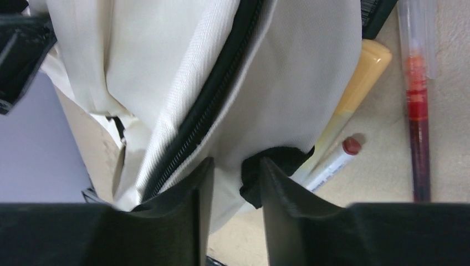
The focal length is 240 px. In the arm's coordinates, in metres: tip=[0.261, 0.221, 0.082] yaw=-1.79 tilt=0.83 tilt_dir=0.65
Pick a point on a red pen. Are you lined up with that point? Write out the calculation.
Red pen: pixel (418, 111)
Going straight down, the gripper lands at: (236, 161)
Error right in the picture ~ 0.081 m
Error up in the picture ~ 0.032 m
Picture right, in the arm's axes = (cos(yaw), sin(yaw)) = (cos(-1.79), sin(-1.79)) = (-0.217, -0.976)
Picture up, in the arm's axes = (-sin(yaw), cos(yaw)) = (0.976, -0.217)
Move = error right * picture right + error up * picture up = 0.081 * (-0.217, -0.976) + 0.032 * (0.976, -0.217) = (0.014, -0.086) m
Goal = tip + move = (0.261, 0.221) + (0.014, -0.086) = (0.275, 0.135) m
Distance to move = sqrt(0.014**2 + (-0.086)**2) = 0.087 m
Lined up (within 0.02 m)? 0.087 >= 0.02, so no
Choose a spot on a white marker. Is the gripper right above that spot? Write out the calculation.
White marker: pixel (332, 163)
Going straight down, the gripper lands at: (236, 161)
Error right in the picture ~ 0.039 m
Error up in the picture ~ -0.017 m
Picture right, in the arm's axes = (cos(yaw), sin(yaw)) = (cos(-1.79), sin(-1.79)) = (-0.217, -0.976)
Picture up, in the arm's axes = (-sin(yaw), cos(yaw)) = (0.976, -0.217)
Move = error right * picture right + error up * picture up = 0.039 * (-0.217, -0.976) + (-0.017) * (0.976, -0.217) = (-0.025, -0.034) m
Goal = tip + move = (0.261, 0.221) + (-0.025, -0.034) = (0.236, 0.187) m
Distance to move = sqrt((-0.025)**2 + (-0.034)**2) = 0.042 m
Lined up (within 0.02 m)? 0.042 >= 0.02, so no
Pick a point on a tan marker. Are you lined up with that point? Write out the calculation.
Tan marker: pixel (363, 77)
Going straight down, the gripper lands at: (236, 161)
Error right in the picture ~ 0.051 m
Error up in the picture ~ 0.049 m
Picture right, in the arm's axes = (cos(yaw), sin(yaw)) = (cos(-1.79), sin(-1.79)) = (-0.217, -0.976)
Picture up, in the arm's axes = (-sin(yaw), cos(yaw)) = (0.976, -0.217)
Move = error right * picture right + error up * picture up = 0.051 * (-0.217, -0.976) + 0.049 * (0.976, -0.217) = (0.037, -0.060) m
Goal = tip + move = (0.261, 0.221) + (0.037, -0.060) = (0.298, 0.161) m
Distance to move = sqrt(0.037**2 + (-0.060)**2) = 0.070 m
Lined up (within 0.02 m)? 0.070 >= 0.02, so no
